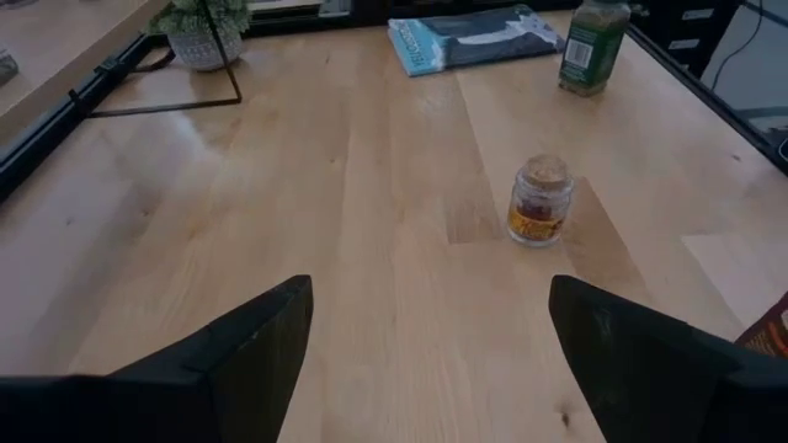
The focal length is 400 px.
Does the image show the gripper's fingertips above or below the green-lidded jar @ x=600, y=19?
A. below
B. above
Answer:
A
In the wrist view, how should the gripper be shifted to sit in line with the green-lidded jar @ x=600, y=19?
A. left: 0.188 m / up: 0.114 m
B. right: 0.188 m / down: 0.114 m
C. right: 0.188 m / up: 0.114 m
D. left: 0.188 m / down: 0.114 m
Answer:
C
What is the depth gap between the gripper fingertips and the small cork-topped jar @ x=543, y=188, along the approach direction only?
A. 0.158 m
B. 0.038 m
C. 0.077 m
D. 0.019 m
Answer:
A
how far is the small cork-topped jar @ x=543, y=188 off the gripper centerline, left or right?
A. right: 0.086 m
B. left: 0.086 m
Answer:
A
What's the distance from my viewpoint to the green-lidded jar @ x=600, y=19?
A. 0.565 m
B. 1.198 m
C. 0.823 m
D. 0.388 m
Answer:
D
